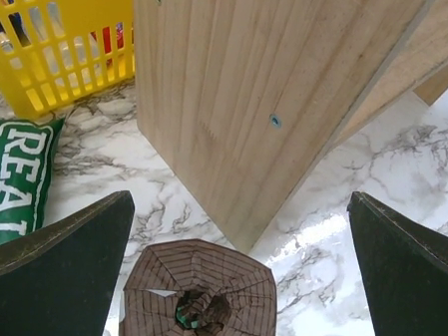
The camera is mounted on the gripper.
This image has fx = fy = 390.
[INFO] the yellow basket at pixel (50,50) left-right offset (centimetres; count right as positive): -18.9
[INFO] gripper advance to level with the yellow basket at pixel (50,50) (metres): 0.230
